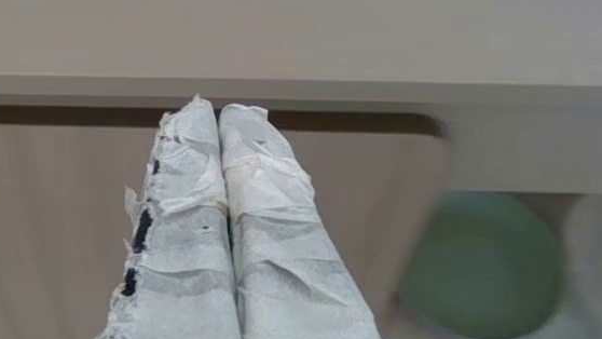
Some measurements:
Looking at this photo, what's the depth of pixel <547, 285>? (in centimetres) 82
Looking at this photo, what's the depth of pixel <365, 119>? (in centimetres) 41
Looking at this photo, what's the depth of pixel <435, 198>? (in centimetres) 45
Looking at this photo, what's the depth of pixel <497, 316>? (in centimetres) 80
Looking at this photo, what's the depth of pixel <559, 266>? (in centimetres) 83
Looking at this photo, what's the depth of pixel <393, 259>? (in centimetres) 50
